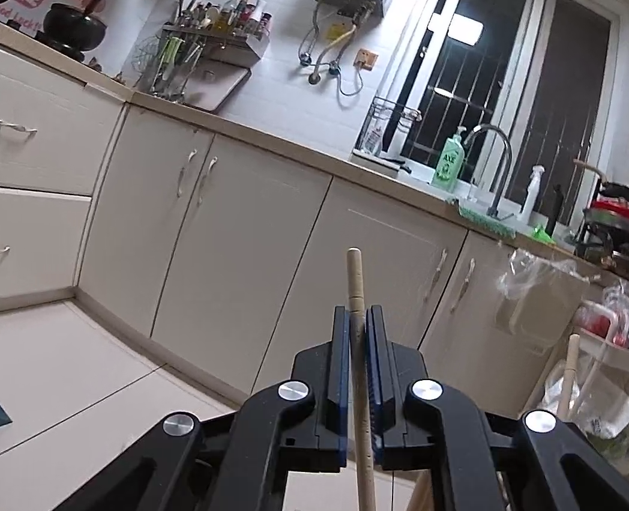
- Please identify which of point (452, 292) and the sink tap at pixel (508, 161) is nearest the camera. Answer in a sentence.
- Pretty sure it's point (452, 292).
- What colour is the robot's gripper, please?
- Mostly black
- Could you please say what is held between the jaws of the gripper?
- A thin wooden stick
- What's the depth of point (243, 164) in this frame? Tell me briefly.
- Around 1.032 metres.
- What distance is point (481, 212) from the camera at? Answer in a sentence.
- The camera is 0.911 metres from point (481, 212).
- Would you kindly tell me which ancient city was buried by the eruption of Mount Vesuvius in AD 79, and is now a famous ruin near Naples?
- Pompeii
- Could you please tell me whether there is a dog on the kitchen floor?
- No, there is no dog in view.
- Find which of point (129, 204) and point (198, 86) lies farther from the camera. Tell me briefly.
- Point (198, 86).
